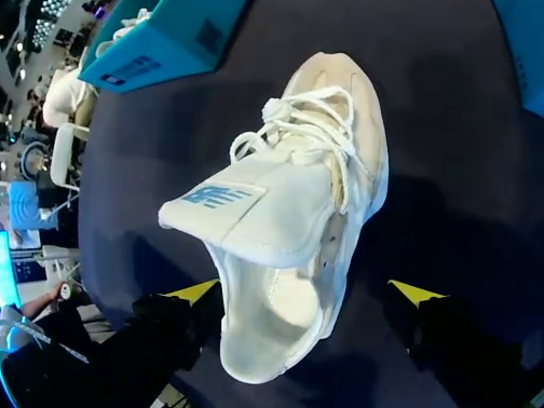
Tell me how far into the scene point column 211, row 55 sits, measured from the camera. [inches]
Approximately 10.5 inches.
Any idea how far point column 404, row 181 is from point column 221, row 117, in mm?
That's roughly 233 millimeters.
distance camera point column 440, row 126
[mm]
It's roughly 168 millimeters from the lens.
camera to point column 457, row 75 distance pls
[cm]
I'd say 15.4 centimeters.
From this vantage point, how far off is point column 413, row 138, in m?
I'd estimate 0.182 meters.
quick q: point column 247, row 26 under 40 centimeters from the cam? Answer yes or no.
Yes.
